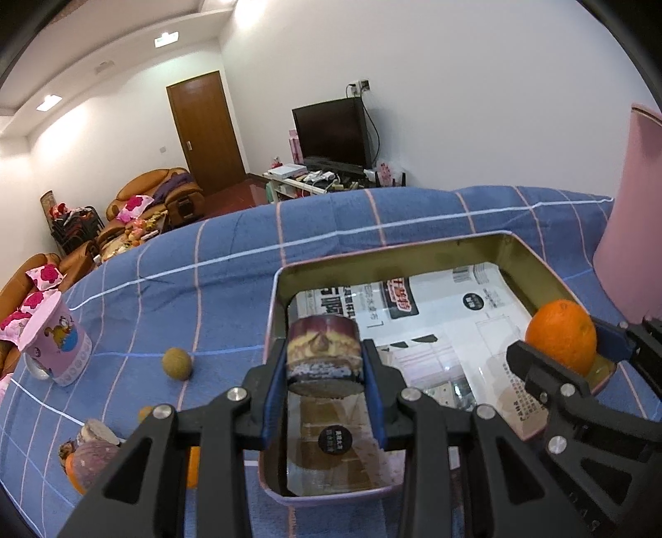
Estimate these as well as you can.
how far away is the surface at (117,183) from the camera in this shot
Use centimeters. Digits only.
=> 268.8
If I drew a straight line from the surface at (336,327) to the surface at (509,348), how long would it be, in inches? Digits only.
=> 3.6
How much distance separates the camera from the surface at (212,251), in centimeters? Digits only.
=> 23.0
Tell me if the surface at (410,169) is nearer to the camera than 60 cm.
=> No
